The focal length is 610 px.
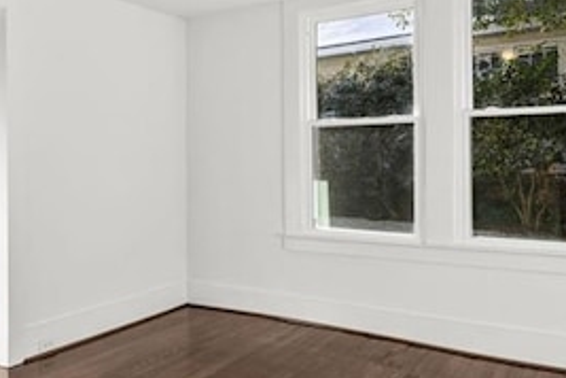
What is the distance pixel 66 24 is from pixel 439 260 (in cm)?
300

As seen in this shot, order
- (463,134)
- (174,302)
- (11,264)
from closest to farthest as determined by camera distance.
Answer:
(11,264) < (463,134) < (174,302)

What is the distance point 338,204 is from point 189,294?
1547 millimetres

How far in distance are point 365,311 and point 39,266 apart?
7.57 ft

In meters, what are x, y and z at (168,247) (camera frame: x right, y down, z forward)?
(-0.99, 0.49, 5.10)

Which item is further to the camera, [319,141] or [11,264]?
[319,141]

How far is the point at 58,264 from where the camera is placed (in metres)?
3.99

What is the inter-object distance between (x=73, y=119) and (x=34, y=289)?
1.19 metres

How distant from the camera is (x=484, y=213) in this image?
426 cm

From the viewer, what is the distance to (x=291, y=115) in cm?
484

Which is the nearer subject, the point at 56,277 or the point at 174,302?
the point at 56,277

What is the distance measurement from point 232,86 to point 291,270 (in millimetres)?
1582

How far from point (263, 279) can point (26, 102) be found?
2.33 m

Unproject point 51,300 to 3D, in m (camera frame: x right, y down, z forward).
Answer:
(-1.56, 0.75, 3.94)

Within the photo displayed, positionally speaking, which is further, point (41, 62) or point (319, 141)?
point (319, 141)

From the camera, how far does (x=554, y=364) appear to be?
13.1 ft

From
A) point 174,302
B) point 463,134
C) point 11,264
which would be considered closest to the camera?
point 11,264

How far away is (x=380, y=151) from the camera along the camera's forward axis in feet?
15.1

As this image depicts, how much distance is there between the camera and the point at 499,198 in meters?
4.21

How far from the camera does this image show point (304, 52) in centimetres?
481

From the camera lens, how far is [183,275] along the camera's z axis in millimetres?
5277

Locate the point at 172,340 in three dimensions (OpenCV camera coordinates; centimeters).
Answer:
(-79, 105, 424)

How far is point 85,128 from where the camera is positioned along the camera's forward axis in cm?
420
